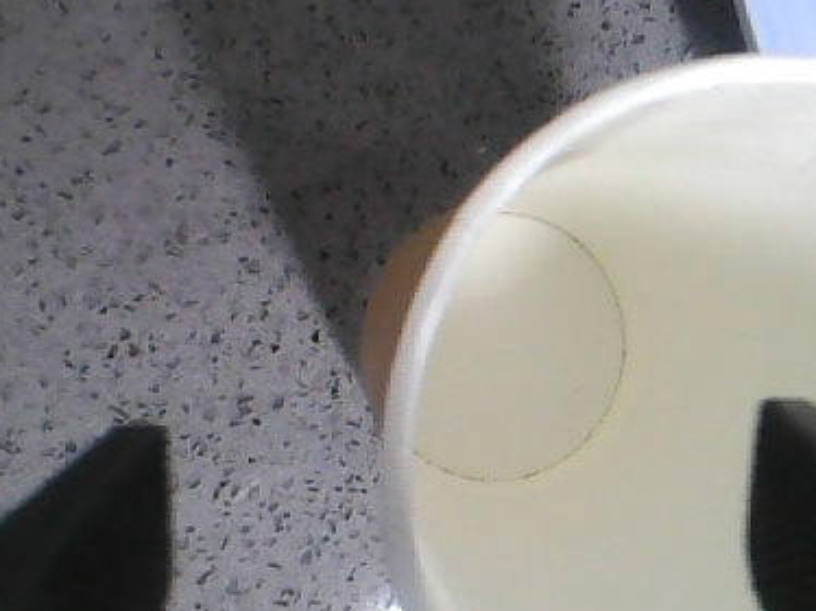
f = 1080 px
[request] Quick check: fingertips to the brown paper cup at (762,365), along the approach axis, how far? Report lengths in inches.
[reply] Looks like 2.2 in.
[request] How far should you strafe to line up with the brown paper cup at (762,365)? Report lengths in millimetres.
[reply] My estimate is 51 mm to the right.
